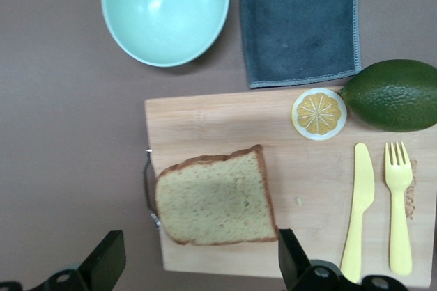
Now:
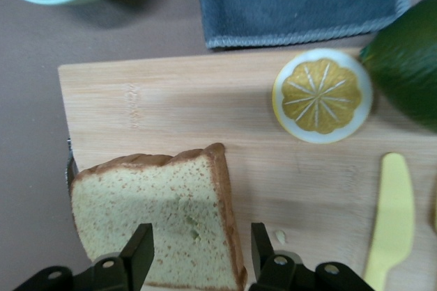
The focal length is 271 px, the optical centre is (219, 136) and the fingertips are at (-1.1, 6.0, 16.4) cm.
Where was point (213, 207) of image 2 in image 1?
[259, 183]
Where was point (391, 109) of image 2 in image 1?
[357, 119]
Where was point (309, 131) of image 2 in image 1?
[313, 134]
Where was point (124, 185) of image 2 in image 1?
[197, 175]
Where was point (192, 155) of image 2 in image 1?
[245, 152]
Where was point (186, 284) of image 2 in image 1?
[239, 239]
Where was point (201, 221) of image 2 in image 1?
[251, 193]
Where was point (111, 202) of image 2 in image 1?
[187, 189]
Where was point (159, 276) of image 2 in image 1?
[221, 236]
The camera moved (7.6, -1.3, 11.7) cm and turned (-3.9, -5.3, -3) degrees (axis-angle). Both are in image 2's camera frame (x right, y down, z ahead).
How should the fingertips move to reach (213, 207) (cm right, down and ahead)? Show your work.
Same point in image 1: (259, 183)
Lens distortion: small
Corrected for the turn = (259, 183) rotated by (3.9, 5.3, 3) degrees = (282, 168)
Shift in x = 282 - 213 = 69 px
Pixels from centre = 282 - 219 = 63 px
Depth = (focal length · move right - pixels from centre · move ahead) / shift = (271 · 7.6 - 63 · 11.7) / 69 = (2059.6 - 737.1) / 69 = 1322.5 / 69 = 19.2 cm
Right of the camera = (x - centre x) · depth / focal length = (213 - 219) · 19.2 / 271 = -0.4 cm
Down from the camera = (y - centre y) · depth / focal length = (207 - 136) · 19.2 / 271 = 5.0 cm
Offset = (right, down, depth) - fingertips = (-0.4, 5.0, 19.2) - (-1.1, 6.0, 16.4) = (0.7, -1.0, 2.8) cm
Between the fingers? no
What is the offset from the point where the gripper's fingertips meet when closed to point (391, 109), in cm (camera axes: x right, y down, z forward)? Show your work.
Same point in image 1: (357, 119)
Lens distortion: small
Corrected for the turn = (357, 119) rotated by (3.9, 5.3, 3) degrees = (392, 107)
Shift in y = 107 - 109 = -2 px, too small to triangulate
Estimated depth ≈ 15.9 cm
Right of the camera = (x - centre x) · depth / focal length = (391 - 219) · 15.9 / 271 = 10.1 cm
Down from the camera = (y - centre y) · depth / focal length = (109 - 136) · 15.9 / 271 = -1.6 cm
Offset = (right, down, depth) - fingertips = (10.1, -1.6, 15.9) - (-1.1, 6.0, 16.4) = (11.2, -7.6, -0.5) cm
Between the fingers? no
